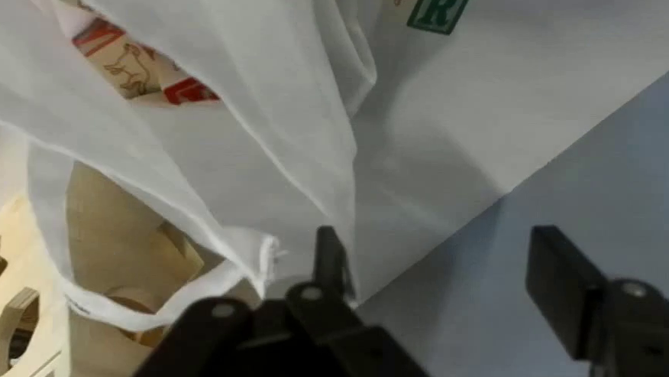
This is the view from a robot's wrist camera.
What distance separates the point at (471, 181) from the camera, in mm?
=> about 451 millimetres
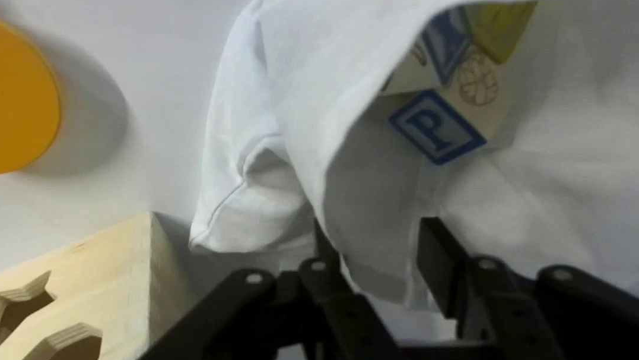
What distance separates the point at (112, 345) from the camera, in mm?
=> about 167 millimetres
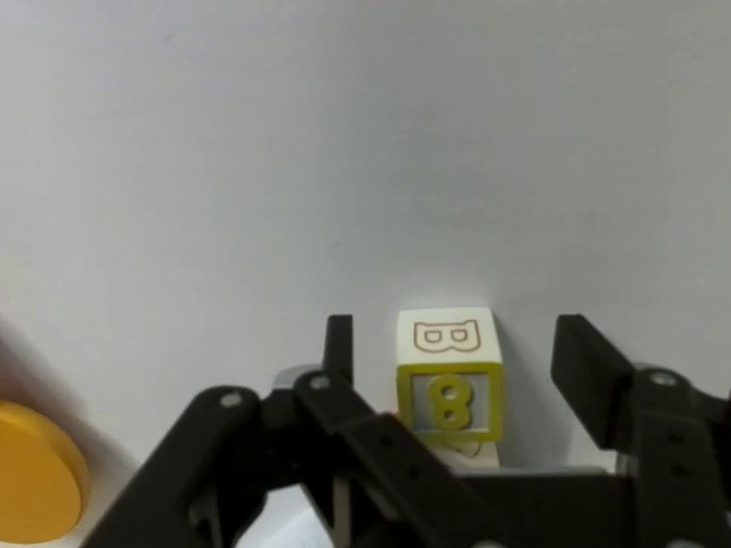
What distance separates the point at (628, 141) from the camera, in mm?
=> about 152 millimetres
